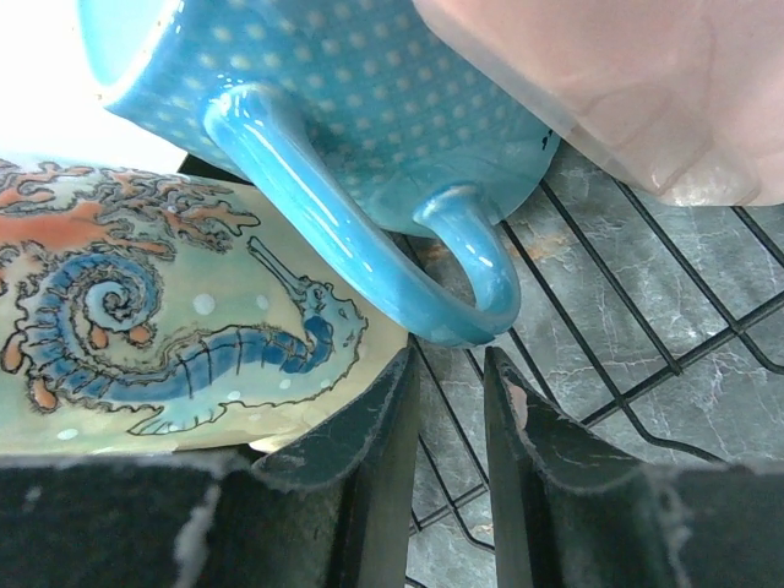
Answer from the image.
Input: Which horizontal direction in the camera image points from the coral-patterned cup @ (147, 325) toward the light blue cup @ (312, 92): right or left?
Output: right
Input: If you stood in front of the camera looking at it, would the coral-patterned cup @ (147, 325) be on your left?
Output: no
